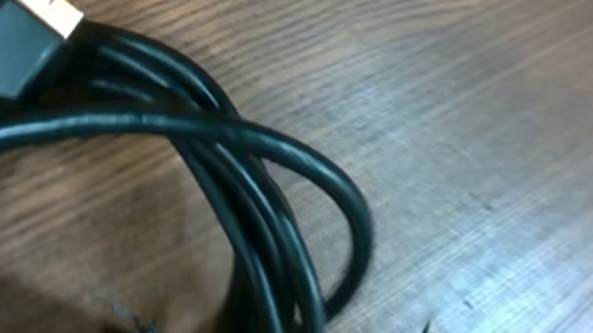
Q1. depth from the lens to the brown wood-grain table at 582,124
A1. 21.3 centimeters

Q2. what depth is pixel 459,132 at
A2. 18.5 centimeters

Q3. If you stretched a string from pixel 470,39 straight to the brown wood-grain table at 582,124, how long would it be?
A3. 6.6 centimeters

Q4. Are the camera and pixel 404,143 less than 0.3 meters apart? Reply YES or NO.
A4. YES

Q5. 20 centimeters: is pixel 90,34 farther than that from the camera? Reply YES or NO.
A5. NO

